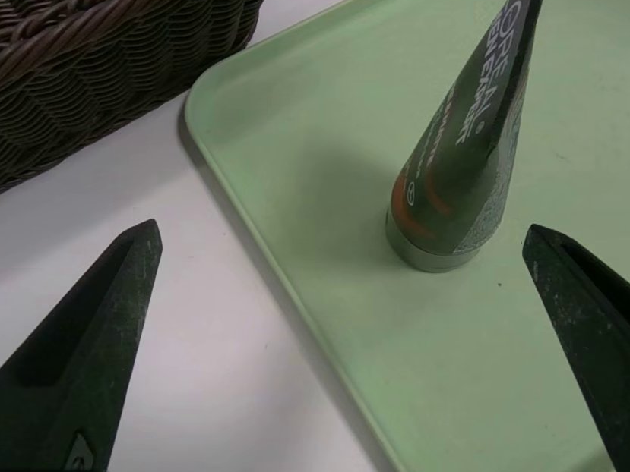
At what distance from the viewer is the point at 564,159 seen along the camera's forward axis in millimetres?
258

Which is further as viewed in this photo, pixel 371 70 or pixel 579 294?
pixel 371 70

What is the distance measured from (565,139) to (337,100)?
0.124 meters

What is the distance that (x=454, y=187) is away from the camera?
0.488 feet

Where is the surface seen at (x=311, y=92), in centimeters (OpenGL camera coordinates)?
(-0.2, 8.1, -28.0)

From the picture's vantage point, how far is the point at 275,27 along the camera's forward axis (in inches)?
11.90

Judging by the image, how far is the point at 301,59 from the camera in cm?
28.9

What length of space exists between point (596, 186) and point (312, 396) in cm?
17.7

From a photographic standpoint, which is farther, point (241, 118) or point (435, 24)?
point (435, 24)

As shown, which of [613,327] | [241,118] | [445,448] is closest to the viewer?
[613,327]

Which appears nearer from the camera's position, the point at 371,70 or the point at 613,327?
the point at 613,327

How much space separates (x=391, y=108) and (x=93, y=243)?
0.573ft

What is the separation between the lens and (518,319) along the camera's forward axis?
0.226m

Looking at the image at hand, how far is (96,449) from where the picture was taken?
0.263ft

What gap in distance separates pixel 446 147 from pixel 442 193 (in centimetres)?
1.4

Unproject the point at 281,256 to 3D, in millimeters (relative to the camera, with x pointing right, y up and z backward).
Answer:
(-17, -10, -241)

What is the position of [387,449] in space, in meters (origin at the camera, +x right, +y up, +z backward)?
(0.030, -0.088, -0.200)

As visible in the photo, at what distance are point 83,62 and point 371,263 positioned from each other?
15.6 centimetres

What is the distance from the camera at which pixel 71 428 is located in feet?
0.234

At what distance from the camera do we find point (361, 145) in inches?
10.45

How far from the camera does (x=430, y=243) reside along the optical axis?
0.197 m

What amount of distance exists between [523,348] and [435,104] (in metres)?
0.138

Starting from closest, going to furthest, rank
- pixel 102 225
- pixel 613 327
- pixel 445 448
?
1. pixel 613 327
2. pixel 445 448
3. pixel 102 225
